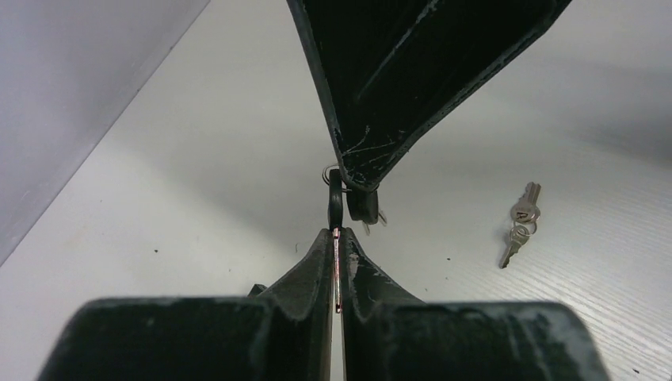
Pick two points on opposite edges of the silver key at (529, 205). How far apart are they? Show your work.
Real size: about 3.7 cm
Opposite edges: (519, 222), (541, 188)
Size in pixels = sqrt((541 - 519)^2 + (222 - 188)^2) = 40 px
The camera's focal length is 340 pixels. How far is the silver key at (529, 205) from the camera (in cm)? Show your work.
Depth = focal length * real size / size in pixels = 340 * 3.7 / 40 = 31.4 cm
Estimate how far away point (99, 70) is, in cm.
51.7
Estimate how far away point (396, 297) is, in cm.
7.8
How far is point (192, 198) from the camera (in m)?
0.429
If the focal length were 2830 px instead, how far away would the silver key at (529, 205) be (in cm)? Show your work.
Depth = focal length * real size / size in pixels = 2830 * 3.7 / 40 = 261.8 cm
